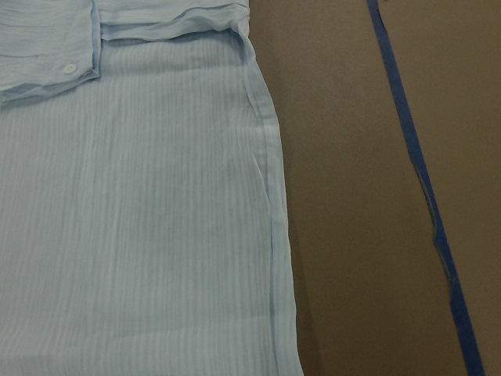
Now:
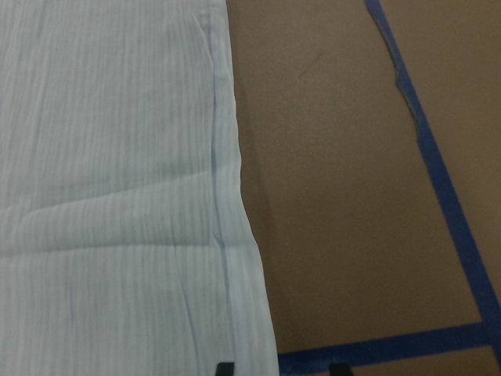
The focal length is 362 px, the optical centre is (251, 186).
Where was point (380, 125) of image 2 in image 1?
[417, 284]
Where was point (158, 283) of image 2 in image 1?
out of view
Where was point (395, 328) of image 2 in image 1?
out of view
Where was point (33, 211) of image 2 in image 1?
[116, 339]
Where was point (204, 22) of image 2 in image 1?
[262, 162]
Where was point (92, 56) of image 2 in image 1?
[160, 184]
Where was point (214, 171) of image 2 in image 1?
[272, 317]
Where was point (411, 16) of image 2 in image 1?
[450, 170]
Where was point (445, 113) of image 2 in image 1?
[475, 277]
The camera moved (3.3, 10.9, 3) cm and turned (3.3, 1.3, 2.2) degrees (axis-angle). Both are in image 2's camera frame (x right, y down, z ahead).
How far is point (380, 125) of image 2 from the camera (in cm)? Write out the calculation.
Same point in image 1: (417, 284)
Lens distortion: small
Corrected for the turn = (417, 284) rotated by (-3.3, -1.3, -2.2) degrees = (414, 299)
Parallax in y = 299 - 125 = 174 px
Pixels from centre = 299 - 186 = 113 px
Depth = (focal length * move down - pixels from centre * move ahead) / parallax = (362 * 10.9 - 113 * 3) / 174 = (3945.8 - 339) / 174 = 3606.8 / 174 = 20.7 cm
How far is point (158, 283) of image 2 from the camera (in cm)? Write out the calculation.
Same point in image 1: out of view, so can't triangulate
Depth: about 18.7 cm
